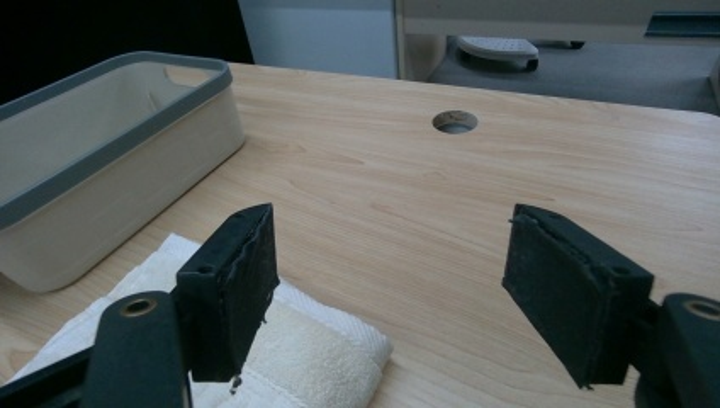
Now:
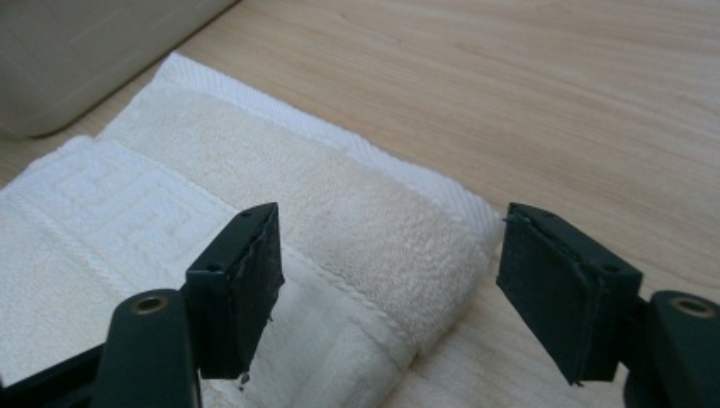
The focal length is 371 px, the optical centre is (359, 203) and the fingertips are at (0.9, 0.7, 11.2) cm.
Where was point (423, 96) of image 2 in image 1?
[347, 245]
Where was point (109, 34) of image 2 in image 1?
[118, 211]
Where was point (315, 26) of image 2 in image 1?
[271, 191]
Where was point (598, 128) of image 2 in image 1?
[460, 264]
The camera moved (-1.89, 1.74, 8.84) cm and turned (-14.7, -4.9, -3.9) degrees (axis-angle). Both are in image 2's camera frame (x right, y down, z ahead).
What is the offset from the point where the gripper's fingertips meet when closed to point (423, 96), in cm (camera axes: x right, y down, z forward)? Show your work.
Same point in image 1: (347, 245)
Lens distortion: small
With the camera's turn undone = (347, 245) rotated by (14.7, 4.9, 3.9) degrees = (379, 149)
Parallax in y = 149 - 96 = 53 px
Pixels from centre = 149 - 203 = -54 px
Depth = (focal length × move down - pixels from centre × move ahead) / parallax = (371 × 1.74 - (-54) × 8.84) / 53 = (645.54 - (-477.36)) / 53 = 1122.9 / 53 = 21.2 cm
Right of the camera = (x - centre x) × depth / focal length = (423 - 359) × 21.2 / 371 = 3.7 cm
Down from the camera = (y - centre y) × depth / focal length = (96 - 203) × 21.2 / 371 = -6.1 cm
Offset = (right, down, depth) - fingertips = (3.7, -6.1, 21.2) - (0.9, 0.7, 11.2) = (2.8, -6.8, 10.0) cm
Between the fingers? no
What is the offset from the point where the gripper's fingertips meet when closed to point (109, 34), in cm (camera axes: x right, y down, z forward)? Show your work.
Same point in image 1: (118, 211)
Lens distortion: small
With the camera's turn undone = (118, 211) rotated by (14.7, 4.9, 3.9) degrees = (157, 101)
Parallax in y = 101 - 34 = 67 px
Pixels from centre = 101 - 203 = -102 px
Depth = (focal length × move down - pixels from centre × move ahead) / parallax = (371 × 1.74 - (-102) × 8.84) / 67 = (645.54 - (-901.68)) / 67 = 1547.22 / 67 = 23.1 cm
Right of the camera ≈ -15.8 cm
Down from the camera ≈ -10.6 cm
Offset = (right, down, depth) - fingertips = (-15.8, -10.6, 23.1) - (0.9, 0.7, 11.2) = (-16.7, -11.3, 11.9) cm
Between the fingers? no
